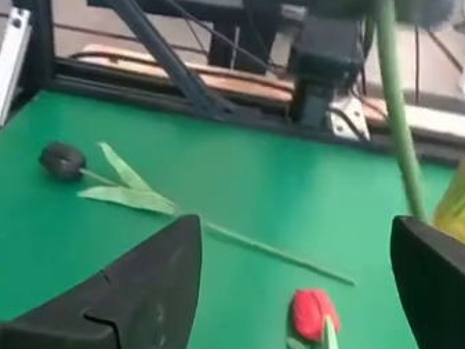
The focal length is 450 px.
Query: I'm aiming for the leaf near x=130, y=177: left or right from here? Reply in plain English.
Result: The side of the gripper that the leaf near x=130, y=177 is on is the left.
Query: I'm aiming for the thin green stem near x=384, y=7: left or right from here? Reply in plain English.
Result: The side of the gripper that the thin green stem near x=384, y=7 is on is the right.
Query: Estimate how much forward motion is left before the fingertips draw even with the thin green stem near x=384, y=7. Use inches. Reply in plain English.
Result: The fingertips would draw even with the thin green stem near x=384, y=7 after a forward move of 2.0 in.
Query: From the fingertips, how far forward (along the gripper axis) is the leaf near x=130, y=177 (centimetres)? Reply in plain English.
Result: Along the gripper's pointing direction, the leaf near x=130, y=177 lies ahead of the fingertips by 32.2 cm.
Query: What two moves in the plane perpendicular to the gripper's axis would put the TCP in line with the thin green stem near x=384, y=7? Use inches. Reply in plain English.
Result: To line the gripper up with the thin green stem near x=384, y=7 in its own frame, it should move 1.1 in right and 2.0 in up.
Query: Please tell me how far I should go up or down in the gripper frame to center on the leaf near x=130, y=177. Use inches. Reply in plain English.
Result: The up/down move of the end effector in its own frame that lines it up with the leaf near x=130, y=177 is 4.7 in down.
